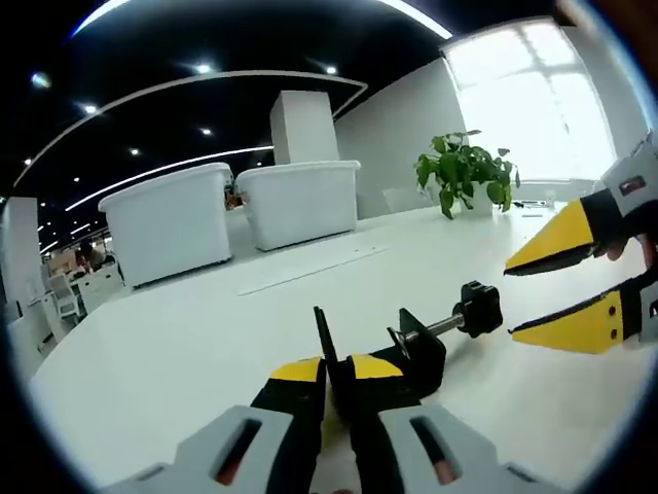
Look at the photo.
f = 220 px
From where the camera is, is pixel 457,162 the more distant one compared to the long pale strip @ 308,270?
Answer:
yes
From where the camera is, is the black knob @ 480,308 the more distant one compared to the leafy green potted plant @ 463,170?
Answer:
no
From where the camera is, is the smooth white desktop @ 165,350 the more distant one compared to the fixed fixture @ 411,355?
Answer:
yes
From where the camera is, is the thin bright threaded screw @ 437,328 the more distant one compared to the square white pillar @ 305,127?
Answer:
no
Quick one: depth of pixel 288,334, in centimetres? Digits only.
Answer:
18.5
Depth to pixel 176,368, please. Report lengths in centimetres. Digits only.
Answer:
13.0
